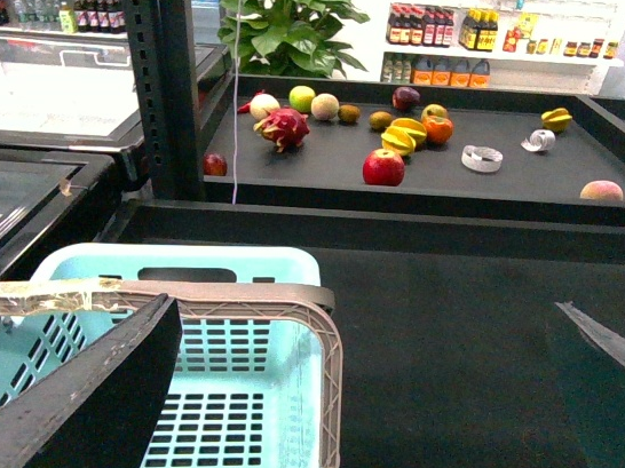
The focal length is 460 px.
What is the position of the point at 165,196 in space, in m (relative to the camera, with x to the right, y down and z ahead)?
(-0.270, -0.069, 0.840)

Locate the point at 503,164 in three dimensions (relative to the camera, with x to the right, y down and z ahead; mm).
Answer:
(513, -188, 1214)

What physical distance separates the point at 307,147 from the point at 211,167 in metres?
0.328

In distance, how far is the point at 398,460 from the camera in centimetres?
52.5

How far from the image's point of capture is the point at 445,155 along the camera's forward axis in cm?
124.6

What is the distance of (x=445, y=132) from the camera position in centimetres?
126.0

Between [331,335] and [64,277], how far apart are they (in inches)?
13.73

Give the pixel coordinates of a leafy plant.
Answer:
[286,7]

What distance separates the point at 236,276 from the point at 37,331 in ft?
0.653

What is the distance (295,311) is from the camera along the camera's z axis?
28.0 cm

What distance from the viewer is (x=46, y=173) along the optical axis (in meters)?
0.717

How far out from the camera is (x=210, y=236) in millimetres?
843

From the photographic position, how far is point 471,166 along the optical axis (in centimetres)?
118.0

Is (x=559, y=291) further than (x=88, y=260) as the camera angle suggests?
Yes

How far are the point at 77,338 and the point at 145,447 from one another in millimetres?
481

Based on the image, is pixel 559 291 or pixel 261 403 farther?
pixel 559 291

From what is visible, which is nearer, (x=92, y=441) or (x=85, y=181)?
(x=92, y=441)

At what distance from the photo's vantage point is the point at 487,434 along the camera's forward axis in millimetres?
560
